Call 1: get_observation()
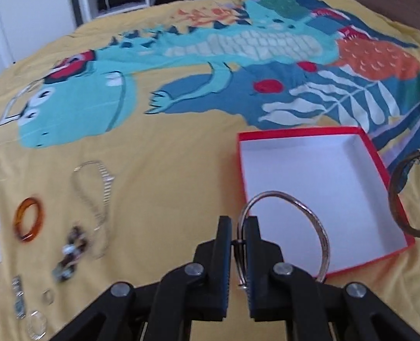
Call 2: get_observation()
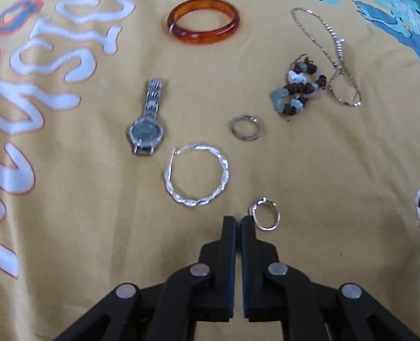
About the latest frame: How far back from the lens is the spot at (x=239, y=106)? 171 millimeters
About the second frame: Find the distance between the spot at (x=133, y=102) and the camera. 161 millimeters
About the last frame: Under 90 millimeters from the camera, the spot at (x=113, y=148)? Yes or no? no
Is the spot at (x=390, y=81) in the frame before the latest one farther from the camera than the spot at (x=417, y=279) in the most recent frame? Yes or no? yes
